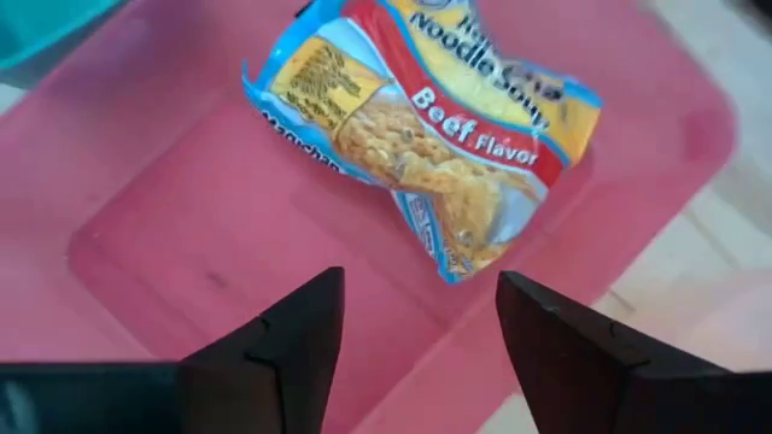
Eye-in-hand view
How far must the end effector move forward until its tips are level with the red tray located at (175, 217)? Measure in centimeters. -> Approximately 8.9 centimeters.
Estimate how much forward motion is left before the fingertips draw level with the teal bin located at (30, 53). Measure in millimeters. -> About 53 millimeters.
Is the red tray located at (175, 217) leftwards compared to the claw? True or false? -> true
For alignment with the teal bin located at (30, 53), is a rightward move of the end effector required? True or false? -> false
